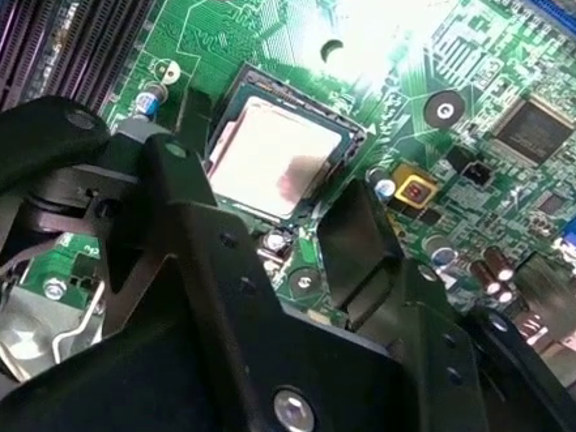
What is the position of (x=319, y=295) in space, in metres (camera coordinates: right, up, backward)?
(0.011, -0.029, -0.193)

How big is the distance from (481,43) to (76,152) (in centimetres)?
11.3

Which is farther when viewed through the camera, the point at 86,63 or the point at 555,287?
the point at 555,287

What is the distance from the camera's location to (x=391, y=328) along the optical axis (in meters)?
0.11

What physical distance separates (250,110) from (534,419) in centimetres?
9.7

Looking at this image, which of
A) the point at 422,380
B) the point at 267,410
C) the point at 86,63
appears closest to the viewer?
the point at 267,410

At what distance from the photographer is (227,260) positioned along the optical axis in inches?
3.25

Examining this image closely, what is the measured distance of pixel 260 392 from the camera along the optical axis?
6.5cm

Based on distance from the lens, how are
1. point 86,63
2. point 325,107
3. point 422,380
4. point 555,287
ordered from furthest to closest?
point 555,287
point 325,107
point 86,63
point 422,380

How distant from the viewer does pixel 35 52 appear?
0.13m

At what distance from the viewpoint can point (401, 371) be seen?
94 mm

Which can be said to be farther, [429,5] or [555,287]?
[555,287]

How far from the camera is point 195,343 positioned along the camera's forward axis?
74 millimetres

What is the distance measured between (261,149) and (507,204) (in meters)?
0.09

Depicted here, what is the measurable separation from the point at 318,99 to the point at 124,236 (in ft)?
0.24

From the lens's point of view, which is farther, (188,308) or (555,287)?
(555,287)

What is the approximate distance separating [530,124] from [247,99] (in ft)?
0.29

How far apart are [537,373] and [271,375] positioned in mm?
71

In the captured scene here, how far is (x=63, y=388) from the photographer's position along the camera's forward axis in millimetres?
59

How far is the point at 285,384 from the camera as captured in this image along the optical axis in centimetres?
6.8

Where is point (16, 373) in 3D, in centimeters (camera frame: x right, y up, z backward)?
(-9.9, -5.8, -18.1)

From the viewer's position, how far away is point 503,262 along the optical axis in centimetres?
18.4

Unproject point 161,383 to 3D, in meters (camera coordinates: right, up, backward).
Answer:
(-0.016, -0.022, -0.066)
